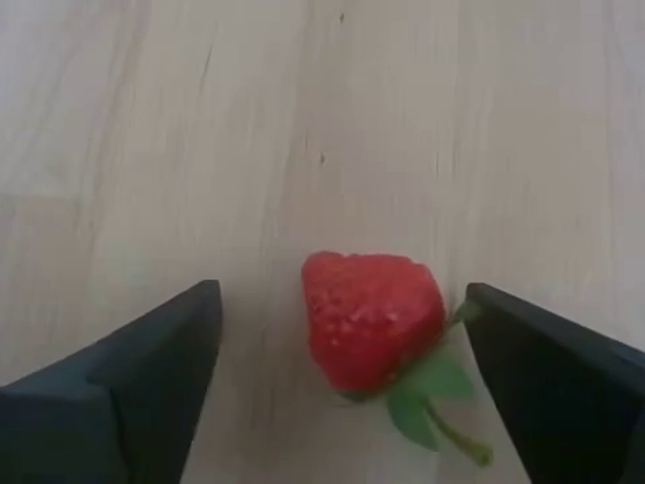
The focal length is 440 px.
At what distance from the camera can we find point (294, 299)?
0.117 metres

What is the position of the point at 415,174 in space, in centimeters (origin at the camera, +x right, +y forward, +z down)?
(2.7, 12.9, -2.0)

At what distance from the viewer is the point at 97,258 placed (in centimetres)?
11.4

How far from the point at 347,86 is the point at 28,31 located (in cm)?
9.8

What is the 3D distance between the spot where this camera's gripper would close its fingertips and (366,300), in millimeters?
15

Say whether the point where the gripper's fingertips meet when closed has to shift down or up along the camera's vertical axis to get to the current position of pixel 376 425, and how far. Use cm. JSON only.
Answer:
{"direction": "down", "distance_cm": 2.7}

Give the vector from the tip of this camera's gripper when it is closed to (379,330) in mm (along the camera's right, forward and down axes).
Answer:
(7, -14, 1)

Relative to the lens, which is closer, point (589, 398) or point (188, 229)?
point (589, 398)

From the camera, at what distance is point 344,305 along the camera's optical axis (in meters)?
0.097

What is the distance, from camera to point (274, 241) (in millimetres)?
120

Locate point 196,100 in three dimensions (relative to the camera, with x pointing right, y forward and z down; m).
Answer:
(-0.037, 0.127, -0.042)

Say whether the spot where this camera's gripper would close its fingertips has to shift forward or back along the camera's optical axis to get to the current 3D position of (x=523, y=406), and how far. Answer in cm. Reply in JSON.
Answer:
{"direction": "back", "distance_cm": 2.3}

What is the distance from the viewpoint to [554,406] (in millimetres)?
78

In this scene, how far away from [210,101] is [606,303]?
0.127m

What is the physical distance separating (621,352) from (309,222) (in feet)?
0.247

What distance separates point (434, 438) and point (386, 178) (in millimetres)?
70

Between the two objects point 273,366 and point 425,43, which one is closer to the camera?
point 273,366

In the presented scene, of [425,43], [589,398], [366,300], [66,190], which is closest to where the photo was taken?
[589,398]

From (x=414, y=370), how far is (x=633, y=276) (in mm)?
72

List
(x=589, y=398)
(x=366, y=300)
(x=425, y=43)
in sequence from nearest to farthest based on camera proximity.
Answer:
(x=589, y=398)
(x=366, y=300)
(x=425, y=43)

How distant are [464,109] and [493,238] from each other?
4.1 centimetres

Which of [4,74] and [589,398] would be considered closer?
[589,398]

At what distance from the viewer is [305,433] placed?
4.20 inches

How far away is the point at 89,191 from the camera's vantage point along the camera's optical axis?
0.117 m

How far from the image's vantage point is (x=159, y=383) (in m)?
0.077

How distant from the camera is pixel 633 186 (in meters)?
0.135

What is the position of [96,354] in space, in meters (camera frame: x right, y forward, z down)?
(-0.037, 0.069, 0.018)
